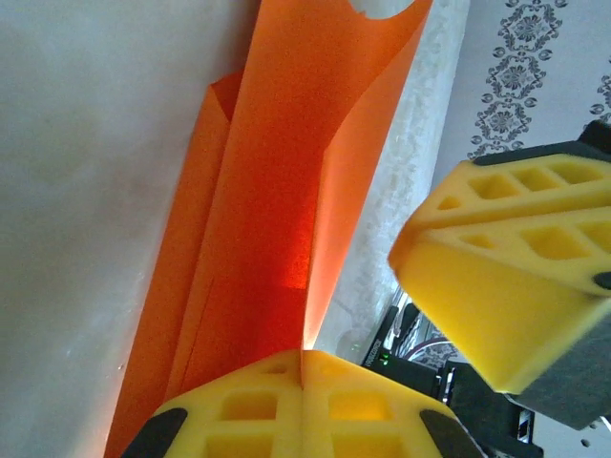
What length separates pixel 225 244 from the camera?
0.286ft

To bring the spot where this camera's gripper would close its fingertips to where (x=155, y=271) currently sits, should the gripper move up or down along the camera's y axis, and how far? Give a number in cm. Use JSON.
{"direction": "up", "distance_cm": 2.6}

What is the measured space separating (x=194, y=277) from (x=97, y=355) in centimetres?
2.4

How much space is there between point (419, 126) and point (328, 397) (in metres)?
0.307

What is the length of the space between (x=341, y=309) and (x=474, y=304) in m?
0.156

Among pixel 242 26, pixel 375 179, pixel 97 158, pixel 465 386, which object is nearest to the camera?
pixel 97 158

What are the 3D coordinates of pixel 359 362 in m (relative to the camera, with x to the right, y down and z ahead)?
(0.057, 0.122, 0.353)

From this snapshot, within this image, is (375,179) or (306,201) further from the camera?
(375,179)

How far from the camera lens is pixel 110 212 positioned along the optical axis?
65 mm

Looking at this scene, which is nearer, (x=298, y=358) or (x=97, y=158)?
(x=97, y=158)

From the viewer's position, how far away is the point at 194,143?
3.10 inches

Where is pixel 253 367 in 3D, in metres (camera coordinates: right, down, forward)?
(-0.010, 0.029, 0.080)

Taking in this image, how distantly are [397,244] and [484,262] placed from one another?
0.067 ft

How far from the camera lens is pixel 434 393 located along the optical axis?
1.166 feet

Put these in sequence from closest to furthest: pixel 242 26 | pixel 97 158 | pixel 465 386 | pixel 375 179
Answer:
pixel 97 158 → pixel 242 26 → pixel 375 179 → pixel 465 386

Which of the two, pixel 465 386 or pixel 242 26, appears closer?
pixel 242 26

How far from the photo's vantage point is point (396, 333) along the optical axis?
1.603ft

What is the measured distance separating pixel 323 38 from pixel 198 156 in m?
0.047

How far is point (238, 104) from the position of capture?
0.275ft

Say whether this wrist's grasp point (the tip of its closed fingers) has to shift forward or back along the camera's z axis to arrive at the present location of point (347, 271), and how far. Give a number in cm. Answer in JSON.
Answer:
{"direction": "forward", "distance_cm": 13.0}

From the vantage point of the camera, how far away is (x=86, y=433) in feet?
0.236

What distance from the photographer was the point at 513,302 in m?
0.077

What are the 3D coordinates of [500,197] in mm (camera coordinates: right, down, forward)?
(54, -9, 101)

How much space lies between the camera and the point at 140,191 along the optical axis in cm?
7.0

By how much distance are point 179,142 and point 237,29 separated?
0.098 ft

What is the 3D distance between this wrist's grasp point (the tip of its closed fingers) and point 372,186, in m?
0.156

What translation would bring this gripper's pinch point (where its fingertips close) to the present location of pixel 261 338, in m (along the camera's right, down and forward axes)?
(-0.010, -0.008, 0.000)
